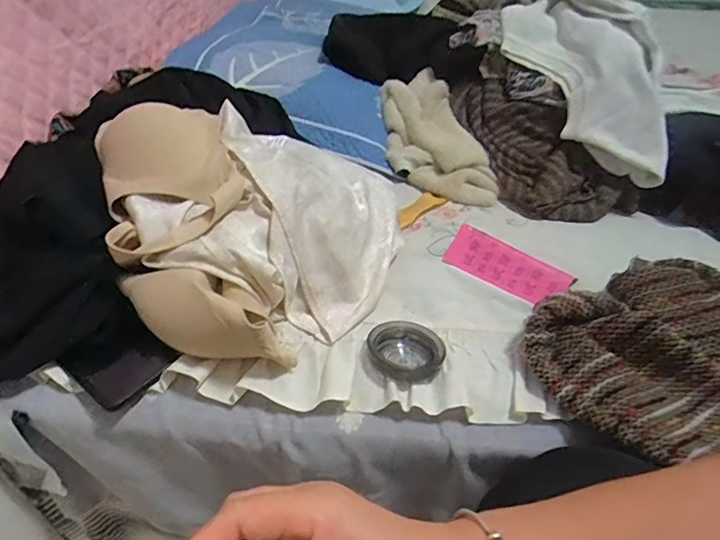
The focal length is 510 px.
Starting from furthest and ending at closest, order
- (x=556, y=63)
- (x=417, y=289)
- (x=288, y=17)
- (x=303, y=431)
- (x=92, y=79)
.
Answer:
(x=288, y=17) → (x=556, y=63) → (x=92, y=79) → (x=417, y=289) → (x=303, y=431)

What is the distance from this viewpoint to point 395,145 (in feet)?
2.662

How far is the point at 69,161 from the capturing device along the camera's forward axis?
1.843 ft

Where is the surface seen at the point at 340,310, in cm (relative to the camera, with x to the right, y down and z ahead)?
(-2.1, 4.2, 53.6)

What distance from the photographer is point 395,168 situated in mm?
789

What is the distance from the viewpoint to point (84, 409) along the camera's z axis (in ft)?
1.529

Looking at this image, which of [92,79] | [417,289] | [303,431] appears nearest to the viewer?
[303,431]

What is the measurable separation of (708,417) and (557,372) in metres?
0.126

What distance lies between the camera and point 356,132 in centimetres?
79.2

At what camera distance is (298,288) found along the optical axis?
52.7cm

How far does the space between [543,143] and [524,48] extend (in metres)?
0.190

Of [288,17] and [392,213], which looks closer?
[392,213]

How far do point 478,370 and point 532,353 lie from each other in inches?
2.05

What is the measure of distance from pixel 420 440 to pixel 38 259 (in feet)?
1.317

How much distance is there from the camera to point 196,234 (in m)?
0.472

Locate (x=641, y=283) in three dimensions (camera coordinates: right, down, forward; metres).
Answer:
(0.286, 0.014, 0.519)

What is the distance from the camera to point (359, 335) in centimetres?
50.9

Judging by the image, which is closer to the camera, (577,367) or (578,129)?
(577,367)

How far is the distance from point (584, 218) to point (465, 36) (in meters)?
0.385

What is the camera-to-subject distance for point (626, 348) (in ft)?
1.541

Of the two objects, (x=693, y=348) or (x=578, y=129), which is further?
(x=578, y=129)

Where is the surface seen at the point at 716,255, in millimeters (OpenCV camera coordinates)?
(515, -21, 739)

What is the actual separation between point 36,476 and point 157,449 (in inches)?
5.90
